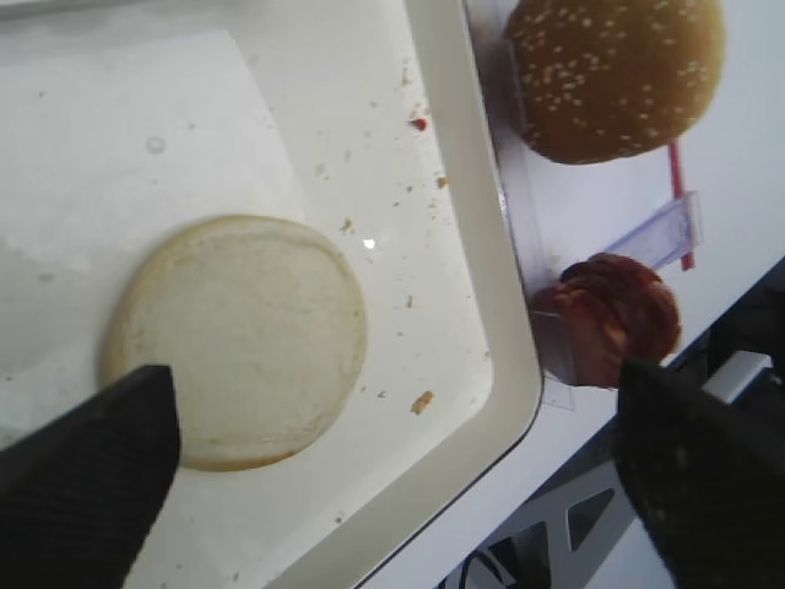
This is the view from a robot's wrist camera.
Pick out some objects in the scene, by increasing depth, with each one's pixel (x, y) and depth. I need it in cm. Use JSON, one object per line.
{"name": "white tray", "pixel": [133, 124], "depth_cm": 19.3}
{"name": "sesame burger bun", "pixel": [601, 80], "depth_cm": 22.6}
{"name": "round bun half", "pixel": [259, 323], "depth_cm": 22.7}
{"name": "clear plastic holder", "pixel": [672, 232], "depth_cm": 38.9}

